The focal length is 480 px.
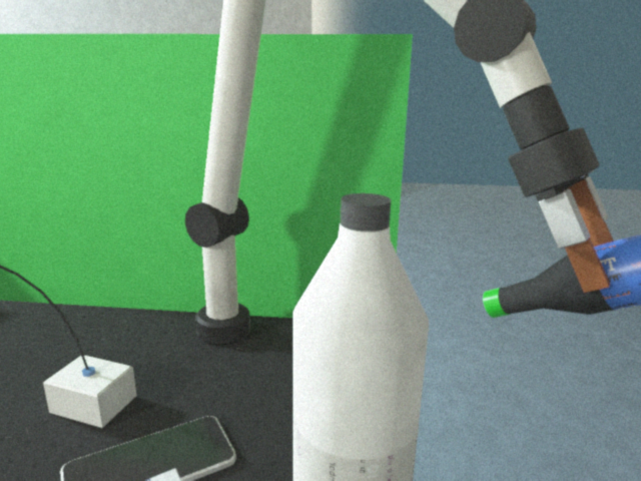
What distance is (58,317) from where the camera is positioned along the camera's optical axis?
778 millimetres

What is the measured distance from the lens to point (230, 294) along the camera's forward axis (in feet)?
2.312

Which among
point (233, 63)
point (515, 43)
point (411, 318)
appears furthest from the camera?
point (233, 63)

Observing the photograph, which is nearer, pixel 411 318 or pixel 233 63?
pixel 411 318

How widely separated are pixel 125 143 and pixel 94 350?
0.340m

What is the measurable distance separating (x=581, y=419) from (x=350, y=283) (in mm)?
1634

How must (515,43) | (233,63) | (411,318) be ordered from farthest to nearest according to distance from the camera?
(233,63) → (515,43) → (411,318)

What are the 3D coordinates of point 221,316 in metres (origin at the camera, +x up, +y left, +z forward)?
(-0.111, 0.146, 0.709)

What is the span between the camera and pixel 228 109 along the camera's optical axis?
59.4 cm

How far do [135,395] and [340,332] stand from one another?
415 millimetres

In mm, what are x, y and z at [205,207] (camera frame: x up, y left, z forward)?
(43, 153, 642)

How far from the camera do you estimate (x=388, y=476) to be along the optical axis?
0.313m

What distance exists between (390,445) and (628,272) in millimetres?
265

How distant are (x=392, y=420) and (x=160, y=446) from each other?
0.316 meters

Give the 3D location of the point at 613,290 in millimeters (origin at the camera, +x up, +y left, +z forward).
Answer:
(-43, -254, 427)

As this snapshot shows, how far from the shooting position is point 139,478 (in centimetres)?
46.6

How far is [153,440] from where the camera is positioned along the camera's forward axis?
0.515 meters

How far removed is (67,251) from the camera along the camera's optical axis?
2.894ft

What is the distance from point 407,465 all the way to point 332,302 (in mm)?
129

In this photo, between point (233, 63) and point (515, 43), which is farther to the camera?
point (233, 63)

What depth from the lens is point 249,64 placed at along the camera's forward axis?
578mm

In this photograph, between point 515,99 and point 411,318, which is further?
point 515,99

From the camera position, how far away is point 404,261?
9.347ft
